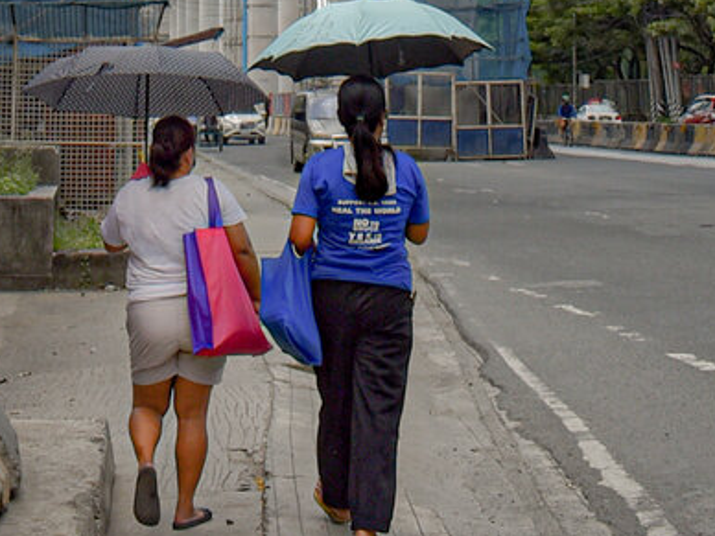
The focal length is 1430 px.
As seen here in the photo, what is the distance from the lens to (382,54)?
8.60 meters

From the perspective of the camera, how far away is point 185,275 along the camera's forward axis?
219 inches

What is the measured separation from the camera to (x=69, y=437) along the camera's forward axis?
6155 mm

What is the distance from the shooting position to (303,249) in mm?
5383

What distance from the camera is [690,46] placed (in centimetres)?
5912

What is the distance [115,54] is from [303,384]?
2.87 m

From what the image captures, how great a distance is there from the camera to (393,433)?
17.6ft

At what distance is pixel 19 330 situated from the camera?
10.5 meters

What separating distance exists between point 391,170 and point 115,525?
187 cm

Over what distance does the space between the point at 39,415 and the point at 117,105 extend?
1.70 m

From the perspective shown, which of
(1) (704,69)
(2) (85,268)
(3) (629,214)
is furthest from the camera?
(1) (704,69)

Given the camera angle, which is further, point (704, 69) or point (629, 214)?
point (704, 69)

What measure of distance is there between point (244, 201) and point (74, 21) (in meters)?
5.69

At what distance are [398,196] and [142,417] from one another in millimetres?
1347

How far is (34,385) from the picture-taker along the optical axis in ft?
27.9

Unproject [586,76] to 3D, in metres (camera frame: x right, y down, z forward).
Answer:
(12.57, -10.56, 79.21)

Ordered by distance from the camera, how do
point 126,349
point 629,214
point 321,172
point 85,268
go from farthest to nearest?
point 629,214, point 85,268, point 126,349, point 321,172

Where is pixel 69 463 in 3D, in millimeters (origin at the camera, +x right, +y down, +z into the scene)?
(-1157, 779, 5777)

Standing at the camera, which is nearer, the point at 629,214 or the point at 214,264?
the point at 214,264

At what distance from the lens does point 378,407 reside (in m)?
5.35

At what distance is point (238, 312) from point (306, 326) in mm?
302

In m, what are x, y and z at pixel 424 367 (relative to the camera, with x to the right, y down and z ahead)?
(0.44, 0.65, 9.61)

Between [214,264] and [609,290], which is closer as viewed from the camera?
[214,264]
